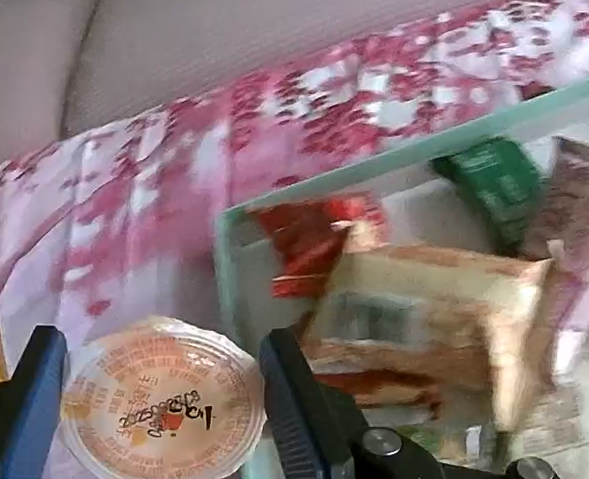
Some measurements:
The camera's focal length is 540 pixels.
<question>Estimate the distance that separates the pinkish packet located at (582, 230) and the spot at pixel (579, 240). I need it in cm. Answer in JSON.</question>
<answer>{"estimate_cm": 0.5}</answer>
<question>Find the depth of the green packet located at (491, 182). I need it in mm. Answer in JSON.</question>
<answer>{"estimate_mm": 259}</answer>
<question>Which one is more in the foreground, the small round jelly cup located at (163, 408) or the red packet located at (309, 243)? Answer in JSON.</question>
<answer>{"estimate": "small round jelly cup"}</answer>
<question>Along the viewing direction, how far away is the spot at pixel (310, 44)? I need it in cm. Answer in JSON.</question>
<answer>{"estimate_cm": 42.7}</answer>
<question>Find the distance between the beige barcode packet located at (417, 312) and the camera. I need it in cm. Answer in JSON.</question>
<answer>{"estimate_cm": 18.2}</answer>
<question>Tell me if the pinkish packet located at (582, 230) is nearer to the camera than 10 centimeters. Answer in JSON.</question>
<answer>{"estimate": false}</answer>
